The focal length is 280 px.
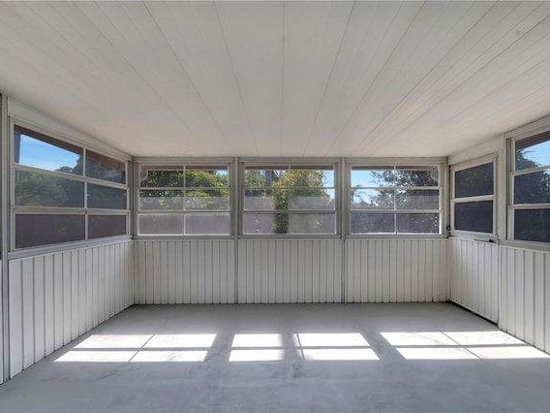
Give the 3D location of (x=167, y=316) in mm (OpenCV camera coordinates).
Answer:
(-1589, 1628, 4138)

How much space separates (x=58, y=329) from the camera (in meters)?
3.12

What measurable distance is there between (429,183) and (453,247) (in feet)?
3.85

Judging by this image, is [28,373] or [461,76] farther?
[28,373]

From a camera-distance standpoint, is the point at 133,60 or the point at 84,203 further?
the point at 84,203

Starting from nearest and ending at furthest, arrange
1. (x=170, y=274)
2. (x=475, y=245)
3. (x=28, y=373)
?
(x=28, y=373)
(x=475, y=245)
(x=170, y=274)

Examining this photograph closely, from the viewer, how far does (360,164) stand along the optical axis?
4.90m

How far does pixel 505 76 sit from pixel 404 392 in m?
2.61

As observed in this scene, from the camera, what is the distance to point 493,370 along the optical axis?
2.56 m

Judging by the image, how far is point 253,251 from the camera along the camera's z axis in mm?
4785

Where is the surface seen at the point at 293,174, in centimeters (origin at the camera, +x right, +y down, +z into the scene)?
(35, -56, 492)

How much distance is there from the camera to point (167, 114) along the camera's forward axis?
287 cm

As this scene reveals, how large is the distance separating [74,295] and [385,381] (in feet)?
11.6

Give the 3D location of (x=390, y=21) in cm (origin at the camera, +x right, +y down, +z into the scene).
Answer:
(62, -98, 145)

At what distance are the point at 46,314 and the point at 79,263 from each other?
2.16 feet

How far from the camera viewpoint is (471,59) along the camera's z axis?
1.77m

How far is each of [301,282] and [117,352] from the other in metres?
2.78

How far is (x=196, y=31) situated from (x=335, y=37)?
0.79 metres

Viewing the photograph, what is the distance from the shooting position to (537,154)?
119 inches

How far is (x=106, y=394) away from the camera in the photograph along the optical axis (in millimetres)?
2343

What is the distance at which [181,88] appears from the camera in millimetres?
2251

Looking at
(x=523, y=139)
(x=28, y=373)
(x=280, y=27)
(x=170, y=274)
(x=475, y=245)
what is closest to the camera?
(x=280, y=27)

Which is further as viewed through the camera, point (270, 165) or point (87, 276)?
point (270, 165)
